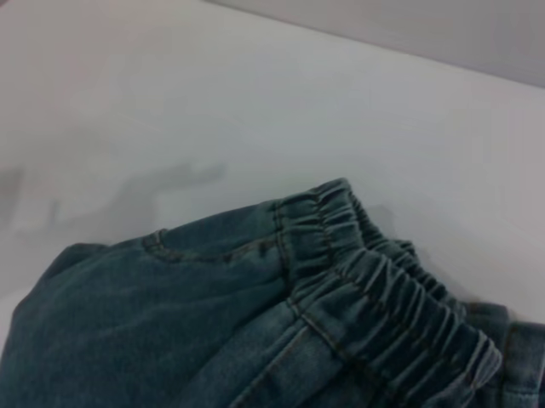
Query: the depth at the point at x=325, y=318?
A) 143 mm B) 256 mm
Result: B) 256 mm
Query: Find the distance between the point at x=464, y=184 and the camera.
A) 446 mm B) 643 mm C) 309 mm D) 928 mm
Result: C) 309 mm
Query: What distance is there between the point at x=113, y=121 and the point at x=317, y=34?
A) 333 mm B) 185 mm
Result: B) 185 mm
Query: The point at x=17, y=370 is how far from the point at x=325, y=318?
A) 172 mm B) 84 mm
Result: A) 172 mm
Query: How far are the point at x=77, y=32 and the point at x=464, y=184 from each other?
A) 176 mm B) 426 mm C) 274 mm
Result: B) 426 mm
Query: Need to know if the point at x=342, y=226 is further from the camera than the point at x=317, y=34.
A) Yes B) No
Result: B) No
